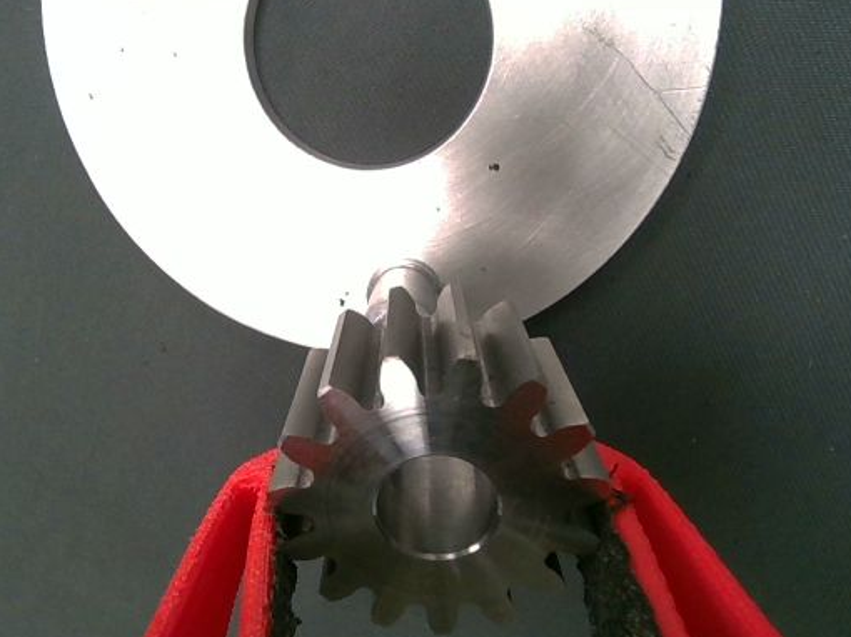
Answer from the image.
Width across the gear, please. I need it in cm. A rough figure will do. A grasp on the gear requires a jaw opening of about 4 centimetres.
